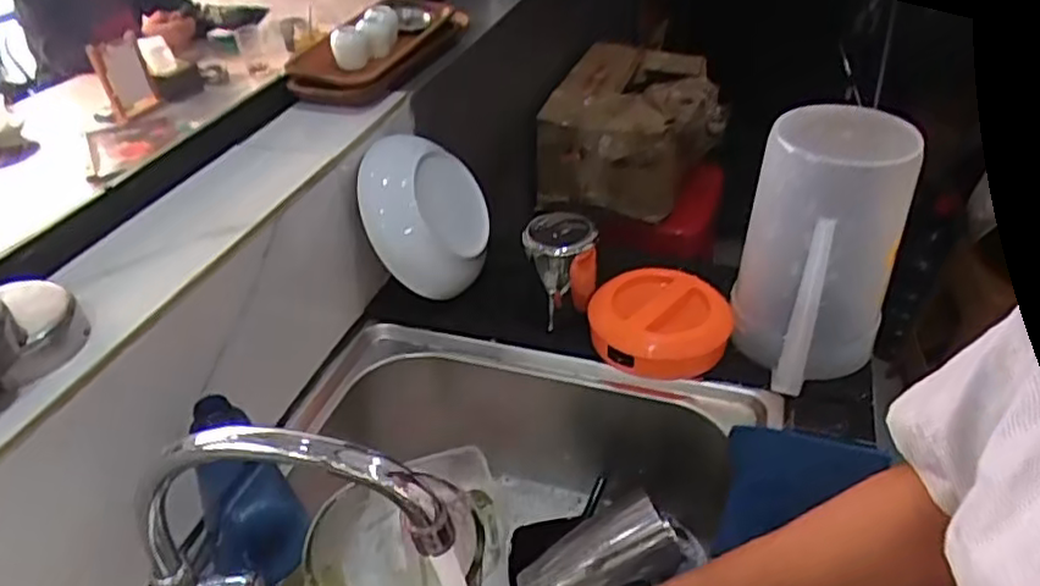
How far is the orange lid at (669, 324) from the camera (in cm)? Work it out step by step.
Endpoints: (588, 324), (734, 324)
Physical size ≈ 16.3 cm
Size in pixels = 734 - 588 = 146 px
Focal length ≈ 730 px
Depth = focal length · physical size / size in pixels = 730 · 16.3 / 146 = 81.5 cm
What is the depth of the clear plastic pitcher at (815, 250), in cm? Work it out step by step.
Endpoints: (858, 106), (783, 394)
Physical size ≈ 31.4 cm
Size in pixels = √((858 - 783)² + (394 - 106)²) = 298 px
Depth = focal length · physical size / size in pixels = 730 · 31.4 / 298 = 76.9 cm
